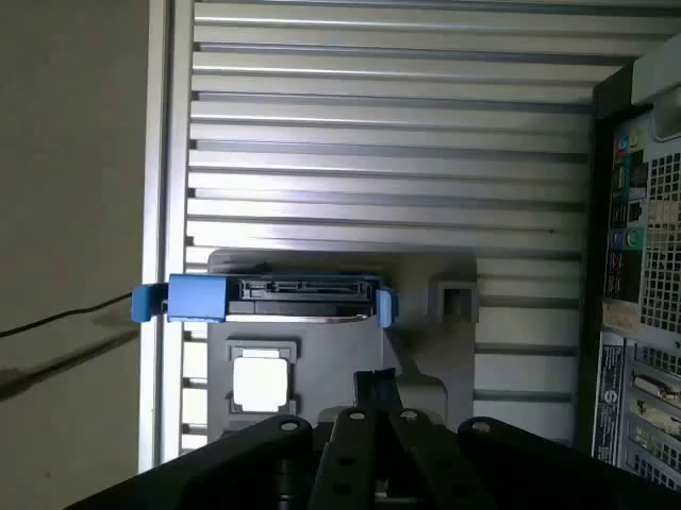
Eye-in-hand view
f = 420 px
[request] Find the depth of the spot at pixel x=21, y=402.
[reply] about 117.5 cm
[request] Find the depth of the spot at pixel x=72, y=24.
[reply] about 115.4 cm
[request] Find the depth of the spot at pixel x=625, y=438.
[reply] about 31.6 cm
